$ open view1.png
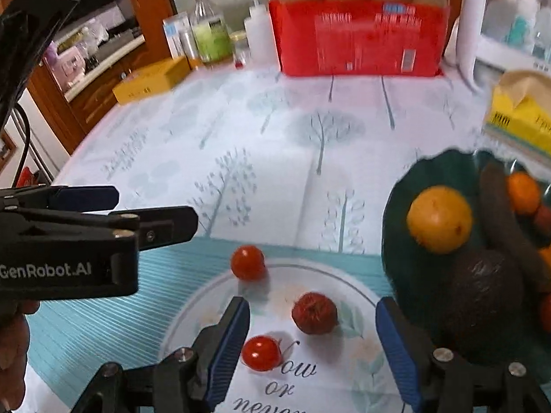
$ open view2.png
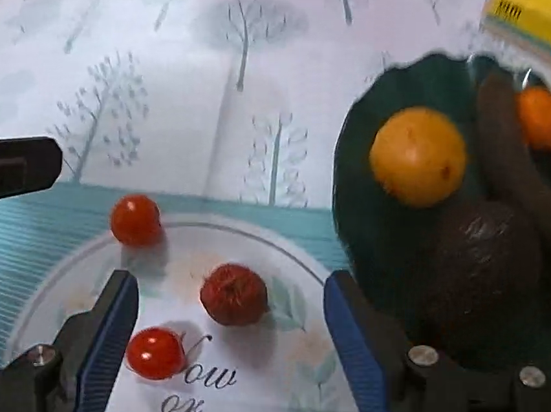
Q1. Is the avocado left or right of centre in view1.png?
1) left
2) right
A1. 2

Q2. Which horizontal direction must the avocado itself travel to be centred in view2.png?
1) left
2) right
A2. 1

